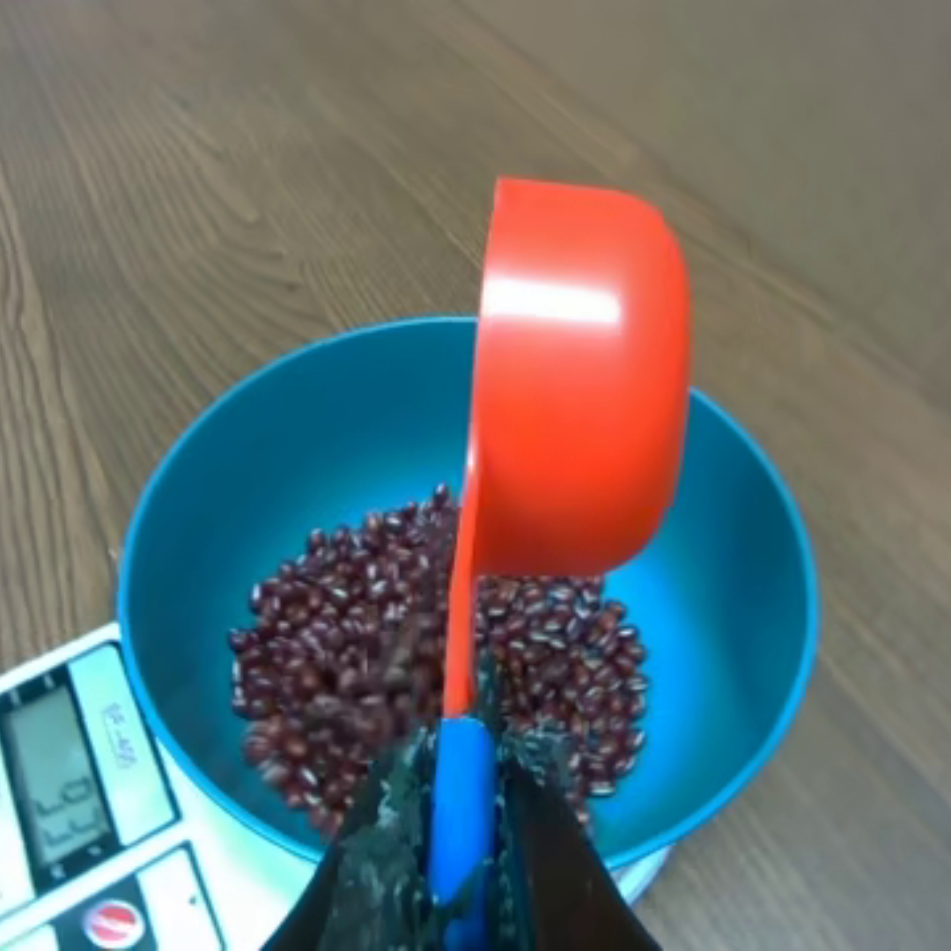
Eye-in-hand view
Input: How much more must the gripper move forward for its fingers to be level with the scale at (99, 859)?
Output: around 97mm
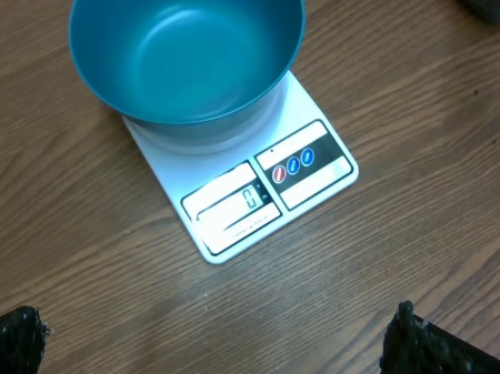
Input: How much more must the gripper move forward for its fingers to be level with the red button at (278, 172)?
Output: around 215mm
